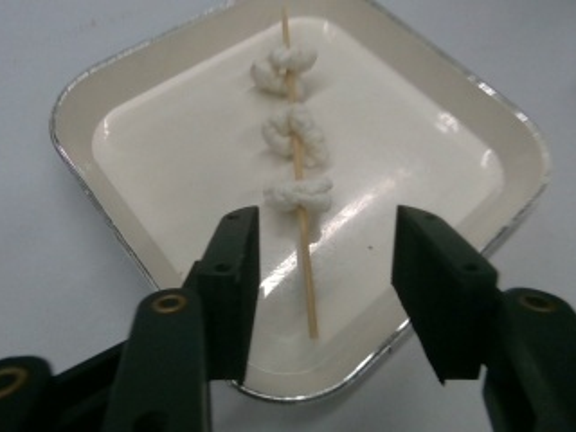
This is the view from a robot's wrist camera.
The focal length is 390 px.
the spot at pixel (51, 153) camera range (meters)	0.158
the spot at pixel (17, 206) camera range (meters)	0.147
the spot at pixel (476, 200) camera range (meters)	0.156
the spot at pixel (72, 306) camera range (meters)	0.132
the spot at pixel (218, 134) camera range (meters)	0.164
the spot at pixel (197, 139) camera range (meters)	0.162
